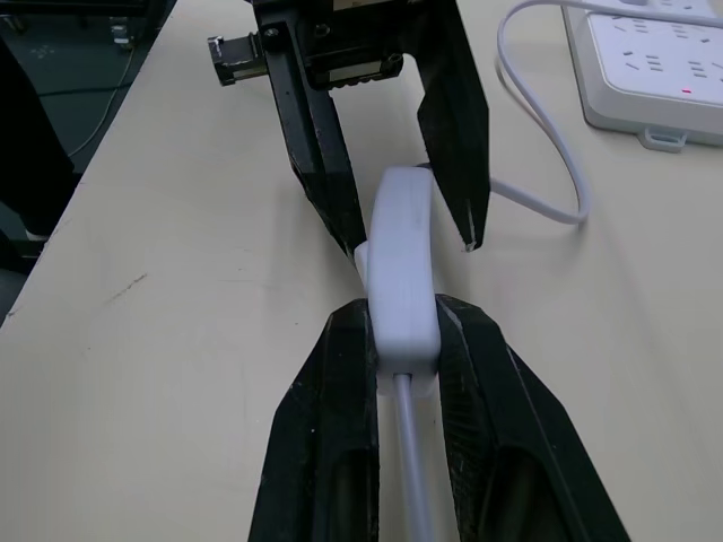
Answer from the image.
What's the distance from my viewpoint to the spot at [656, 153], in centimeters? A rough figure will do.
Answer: 26 centimeters.
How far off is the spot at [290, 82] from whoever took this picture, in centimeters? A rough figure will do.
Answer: 13 centimeters.
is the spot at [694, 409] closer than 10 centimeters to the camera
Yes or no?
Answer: No.
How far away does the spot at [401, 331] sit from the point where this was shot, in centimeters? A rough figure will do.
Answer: 8 centimeters.
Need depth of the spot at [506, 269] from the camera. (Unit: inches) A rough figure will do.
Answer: 8 inches.
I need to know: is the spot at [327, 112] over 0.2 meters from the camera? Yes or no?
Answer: No.
